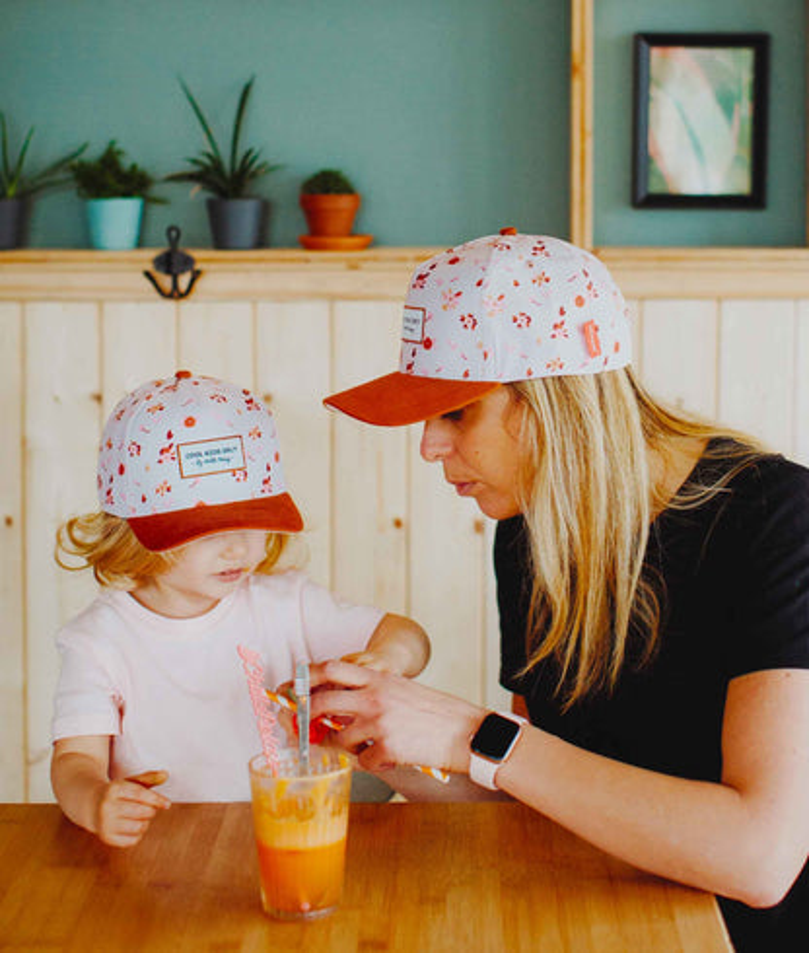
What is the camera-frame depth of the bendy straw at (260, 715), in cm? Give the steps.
Edges: (246, 648), (276, 769)
Physical span across the view ≈ 12.4 cm
Apparent span = sqrt((276 - 246)^2 + (769 - 648)^2) = 125 px
Focal length ≈ 1230 px
Depth = focal length * physical span / apparent span = 1230 * 12.4 / 125 = 122.0 cm
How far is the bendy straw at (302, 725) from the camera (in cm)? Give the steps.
Edges: (302, 663), (302, 773)
Physical span across the view ≈ 9.7 cm
Apparent span = 773 - 663 = 110 px
Depth = focal length * physical span / apparent span = 1230 * 9.7 / 110 = 108.5 cm
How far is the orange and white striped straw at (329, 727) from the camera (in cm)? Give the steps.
Edges: (266, 689), (443, 783)
Physical span across the view ≈ 20.2 cm
Apparent span = sqrt((443 - 266)^2 + (783 - 689)^2) = 200 px
Depth = focal length * physical span / apparent span = 1230 * 20.2 / 200 = 124.2 cm
